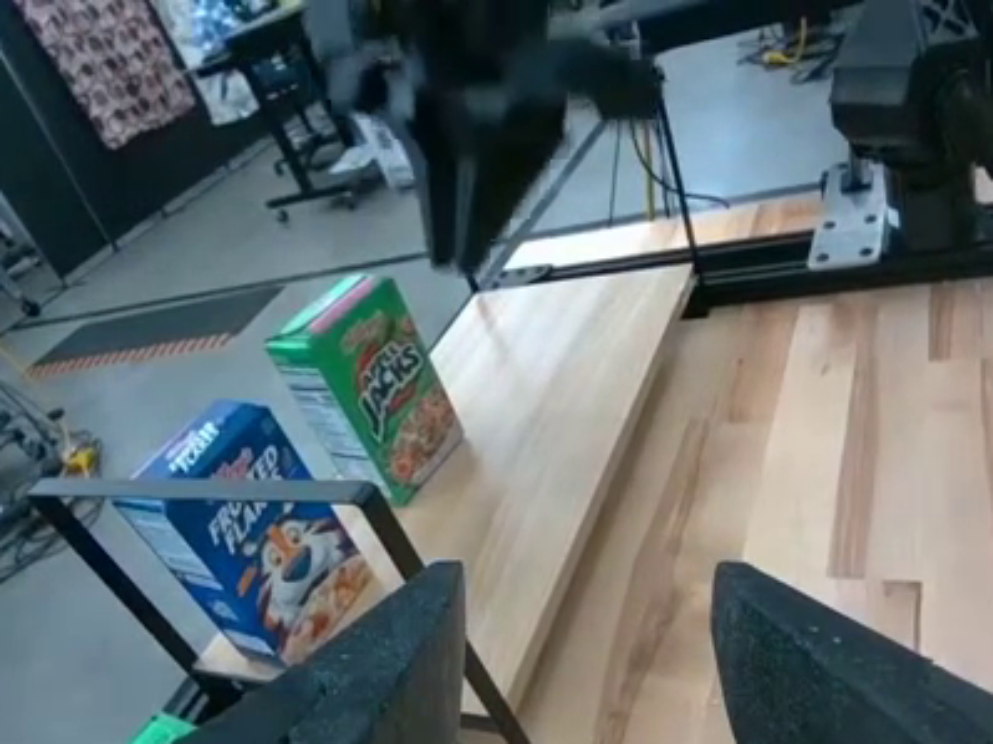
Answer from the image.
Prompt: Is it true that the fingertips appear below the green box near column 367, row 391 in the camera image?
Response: yes

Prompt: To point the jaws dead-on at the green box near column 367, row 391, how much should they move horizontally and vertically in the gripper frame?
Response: left: 9.7 cm / down: 6.7 cm

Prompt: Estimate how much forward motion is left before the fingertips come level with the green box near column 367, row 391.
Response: ~34.7 cm

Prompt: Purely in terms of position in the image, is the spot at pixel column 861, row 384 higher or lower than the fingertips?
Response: higher

